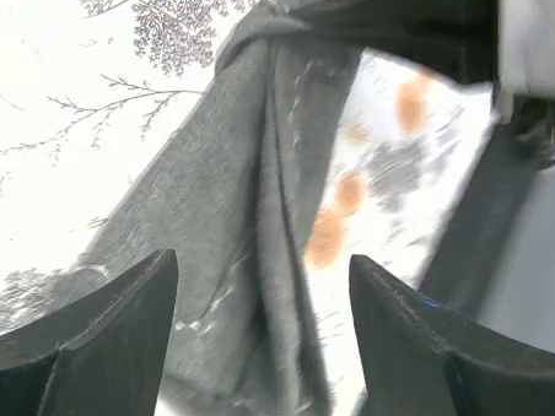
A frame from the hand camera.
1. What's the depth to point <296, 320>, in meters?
0.263 meters
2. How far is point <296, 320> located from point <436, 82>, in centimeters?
27.1 centimeters
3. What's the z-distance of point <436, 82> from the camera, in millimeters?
428 millimeters
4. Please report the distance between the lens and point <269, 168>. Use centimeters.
26.6 centimeters
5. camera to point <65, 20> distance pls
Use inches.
8.0 inches
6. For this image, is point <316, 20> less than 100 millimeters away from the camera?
no
